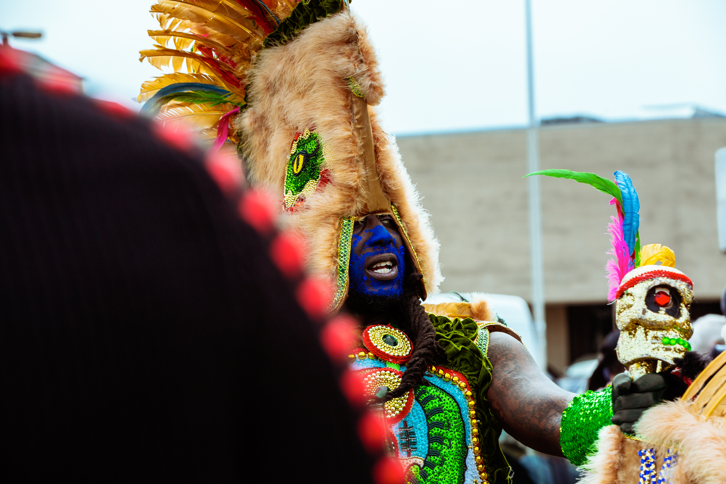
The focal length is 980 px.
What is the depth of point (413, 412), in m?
1.990
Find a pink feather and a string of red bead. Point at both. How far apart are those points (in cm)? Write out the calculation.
Pink feather: pixel (617, 252), depth ≈ 175.2 cm
String of red bead: pixel (651, 276), depth ≈ 158.5 cm
Difference across the image ≈ 3.9 cm
Depth difference = 175.2 − 158.5 = 16.7 cm
Distance = √(difference across the image² + depth difference²) = √(3.9² + 16.7²) = 17.1 cm
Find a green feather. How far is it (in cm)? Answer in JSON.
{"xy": [586, 179], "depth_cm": 183.2}
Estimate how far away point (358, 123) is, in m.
2.118
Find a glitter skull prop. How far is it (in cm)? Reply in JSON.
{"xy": [641, 283], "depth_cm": 159.4}
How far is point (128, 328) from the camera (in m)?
0.915
